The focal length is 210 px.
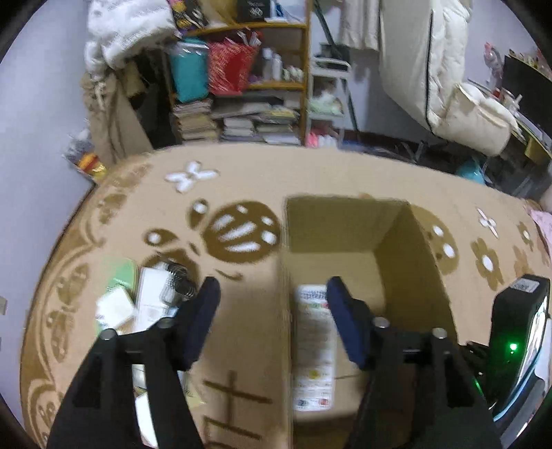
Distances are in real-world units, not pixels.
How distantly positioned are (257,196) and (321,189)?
0.118 metres

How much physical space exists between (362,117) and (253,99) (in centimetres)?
73.9

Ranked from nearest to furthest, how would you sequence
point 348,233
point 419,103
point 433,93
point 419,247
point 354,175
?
point 419,247 → point 348,233 → point 354,175 → point 433,93 → point 419,103

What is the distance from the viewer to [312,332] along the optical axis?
0.210m

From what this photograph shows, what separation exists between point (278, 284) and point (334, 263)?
0.270ft

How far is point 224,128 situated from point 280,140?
0.317m

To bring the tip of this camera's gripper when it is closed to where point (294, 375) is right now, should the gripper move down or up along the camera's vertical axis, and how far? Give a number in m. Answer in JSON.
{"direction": "down", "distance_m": 0.122}

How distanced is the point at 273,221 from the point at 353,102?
49.09 inches

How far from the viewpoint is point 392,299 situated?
0.230 m

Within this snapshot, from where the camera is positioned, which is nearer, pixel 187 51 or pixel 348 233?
pixel 348 233

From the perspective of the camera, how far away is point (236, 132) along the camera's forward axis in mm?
1074

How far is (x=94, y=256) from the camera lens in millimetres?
279

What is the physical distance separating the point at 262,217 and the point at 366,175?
0.249 m

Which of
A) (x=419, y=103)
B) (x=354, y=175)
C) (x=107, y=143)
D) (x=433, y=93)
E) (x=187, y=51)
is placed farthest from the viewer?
(x=107, y=143)

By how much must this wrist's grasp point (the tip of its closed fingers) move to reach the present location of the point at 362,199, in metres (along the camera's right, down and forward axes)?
(0.094, -0.062, 0.076)

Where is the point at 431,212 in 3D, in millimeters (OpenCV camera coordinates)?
(326, -28, 347)

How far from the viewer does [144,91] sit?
0.817 m

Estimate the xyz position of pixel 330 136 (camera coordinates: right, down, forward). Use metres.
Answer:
(0.330, -0.512, 1.118)

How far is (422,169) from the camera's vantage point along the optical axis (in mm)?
453

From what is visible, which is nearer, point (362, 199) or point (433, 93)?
point (362, 199)

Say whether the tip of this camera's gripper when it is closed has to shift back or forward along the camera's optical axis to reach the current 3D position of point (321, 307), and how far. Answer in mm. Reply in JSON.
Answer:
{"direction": "forward", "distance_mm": 96}

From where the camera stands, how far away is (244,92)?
93.2cm

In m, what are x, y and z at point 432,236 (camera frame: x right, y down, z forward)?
(0.290, 0.020, 0.308)

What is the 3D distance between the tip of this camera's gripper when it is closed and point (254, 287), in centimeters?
14.3

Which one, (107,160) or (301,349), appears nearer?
(301,349)

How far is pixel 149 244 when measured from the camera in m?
0.298

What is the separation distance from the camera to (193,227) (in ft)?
1.048
